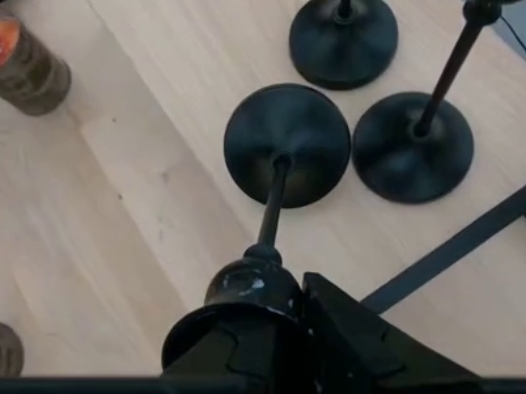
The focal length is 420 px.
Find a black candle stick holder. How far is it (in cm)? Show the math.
Position in the image: (343, 30)
Edge pixels: (297, 69), (389, 8)
Size in the image = sqrt((389 - 297)**2 + (69 - 8)**2) = 110 px
Physical size ~ 6.7 cm
Depth = focal length * physical size / size in the image = 420 * 6.7 / 110 = 25.6 cm
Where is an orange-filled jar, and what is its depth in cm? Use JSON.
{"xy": [0, 55], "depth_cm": 39.3}
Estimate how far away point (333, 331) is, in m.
0.072
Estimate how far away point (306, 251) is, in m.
0.252
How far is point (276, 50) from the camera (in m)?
0.279
